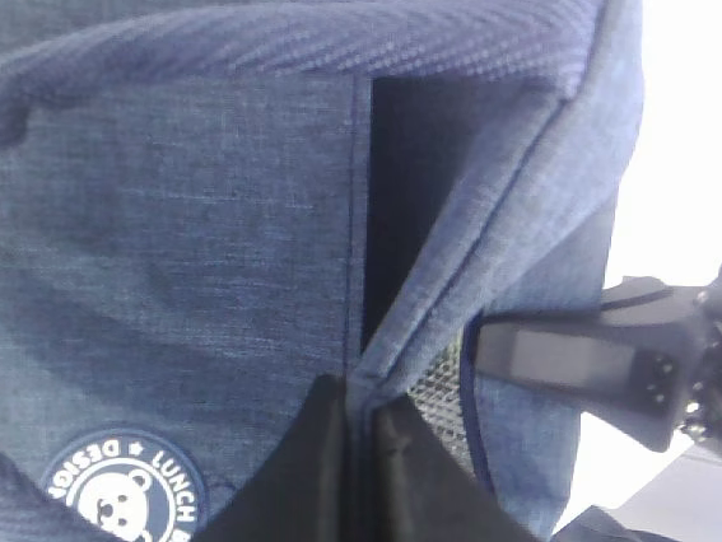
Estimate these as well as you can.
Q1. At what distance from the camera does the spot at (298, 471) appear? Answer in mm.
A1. 86 millimeters

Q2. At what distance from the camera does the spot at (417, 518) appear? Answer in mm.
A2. 75 millimeters

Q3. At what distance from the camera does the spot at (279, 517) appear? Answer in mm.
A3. 75 millimeters

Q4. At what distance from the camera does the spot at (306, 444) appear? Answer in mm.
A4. 93 millimeters

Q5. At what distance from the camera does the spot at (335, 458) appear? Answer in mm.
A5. 92 millimeters

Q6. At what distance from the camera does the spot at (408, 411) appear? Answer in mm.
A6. 103 millimeters

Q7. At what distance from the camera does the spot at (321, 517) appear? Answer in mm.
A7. 75 millimeters

